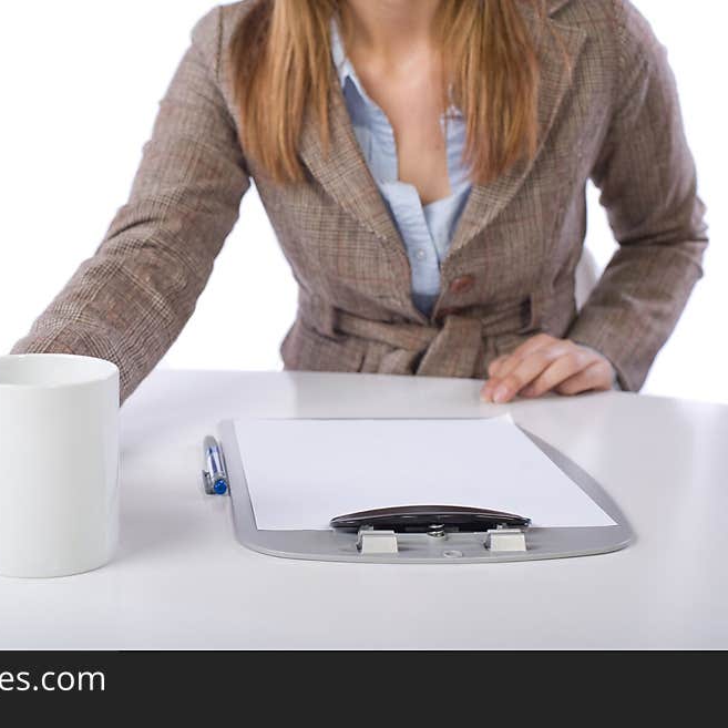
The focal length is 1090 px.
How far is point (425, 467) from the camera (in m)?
0.778
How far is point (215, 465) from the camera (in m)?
0.759
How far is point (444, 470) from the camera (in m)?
0.646
